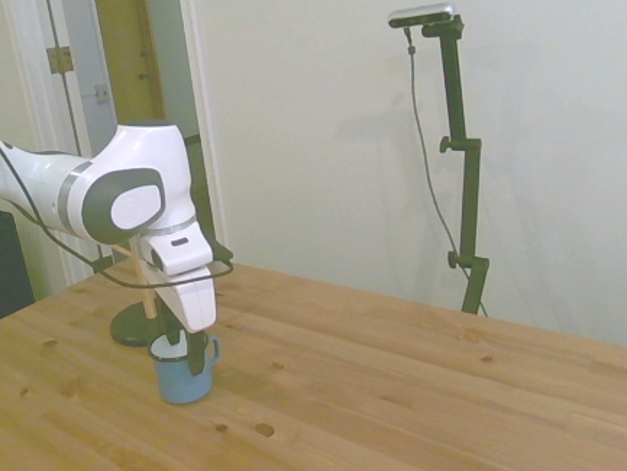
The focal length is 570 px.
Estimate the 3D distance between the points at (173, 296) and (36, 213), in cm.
19.8
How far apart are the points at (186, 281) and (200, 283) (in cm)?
1.8
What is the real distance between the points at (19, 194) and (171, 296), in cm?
22.7
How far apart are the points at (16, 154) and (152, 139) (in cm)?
15.8
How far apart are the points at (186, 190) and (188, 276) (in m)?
0.11
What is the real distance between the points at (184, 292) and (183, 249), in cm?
5.1
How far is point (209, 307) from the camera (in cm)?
69.9
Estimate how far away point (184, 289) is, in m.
0.68
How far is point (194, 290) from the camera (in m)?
0.69
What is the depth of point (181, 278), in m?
0.69
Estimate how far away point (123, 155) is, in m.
0.66
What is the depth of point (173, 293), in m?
0.73
